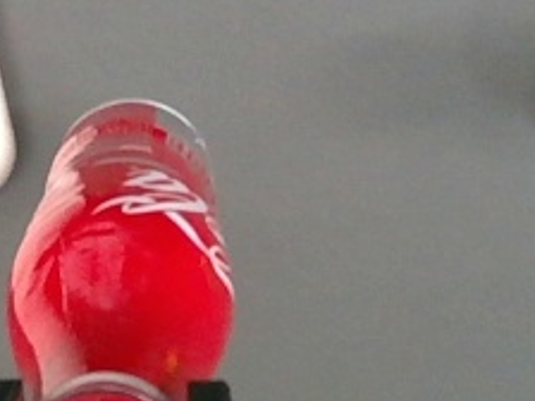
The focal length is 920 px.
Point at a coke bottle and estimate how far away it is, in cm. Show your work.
Pixel: (120, 306)
Edges: (13, 348), (223, 348)
Span in pixels = 223 - 13 = 210 px
Real span: about 4.3 cm
Distance from the camera = focal length * real span / span in pixels = 920 * 4.3 / 210 = 18.8 cm
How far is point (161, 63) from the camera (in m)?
0.50
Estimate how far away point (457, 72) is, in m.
0.51
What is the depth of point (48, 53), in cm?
49.9
